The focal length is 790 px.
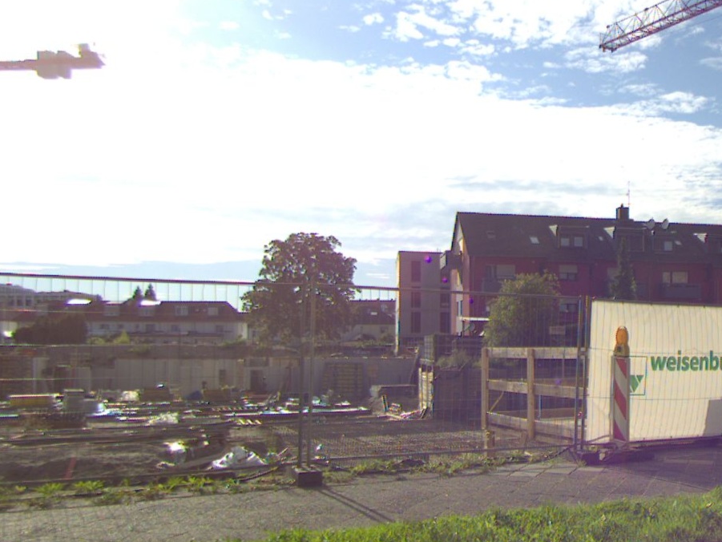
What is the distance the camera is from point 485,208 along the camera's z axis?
74.0m

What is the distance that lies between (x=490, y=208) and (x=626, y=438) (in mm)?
65344

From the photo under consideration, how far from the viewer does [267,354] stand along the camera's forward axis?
68.6 m

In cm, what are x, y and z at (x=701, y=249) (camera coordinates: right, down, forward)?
(3176, -213, 6994)

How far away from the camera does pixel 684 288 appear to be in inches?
2678

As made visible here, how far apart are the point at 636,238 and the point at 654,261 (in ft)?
9.84

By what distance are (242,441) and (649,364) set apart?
22332 millimetres

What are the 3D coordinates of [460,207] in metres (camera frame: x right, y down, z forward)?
(9.38, -5.74, 73.90)

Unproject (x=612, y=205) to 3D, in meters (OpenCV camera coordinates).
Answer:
(24.63, -6.36, 75.23)

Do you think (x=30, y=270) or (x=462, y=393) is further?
(x=462, y=393)

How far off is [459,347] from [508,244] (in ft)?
72.9

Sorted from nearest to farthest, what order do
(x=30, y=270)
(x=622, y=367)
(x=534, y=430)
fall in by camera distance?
(x=30, y=270) < (x=622, y=367) < (x=534, y=430)

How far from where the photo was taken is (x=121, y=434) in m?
30.4

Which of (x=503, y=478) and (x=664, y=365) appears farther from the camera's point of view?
(x=664, y=365)

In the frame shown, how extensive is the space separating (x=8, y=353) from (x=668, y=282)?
5407 cm

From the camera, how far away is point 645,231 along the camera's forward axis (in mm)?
70268

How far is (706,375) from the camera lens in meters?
10.0

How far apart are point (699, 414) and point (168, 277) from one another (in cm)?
691

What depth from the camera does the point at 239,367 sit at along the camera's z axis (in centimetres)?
6674

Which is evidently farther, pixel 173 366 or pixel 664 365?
pixel 173 366

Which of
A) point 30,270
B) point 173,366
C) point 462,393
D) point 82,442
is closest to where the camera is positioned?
point 30,270

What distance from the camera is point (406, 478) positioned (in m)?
8.21

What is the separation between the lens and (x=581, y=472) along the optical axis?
825 centimetres
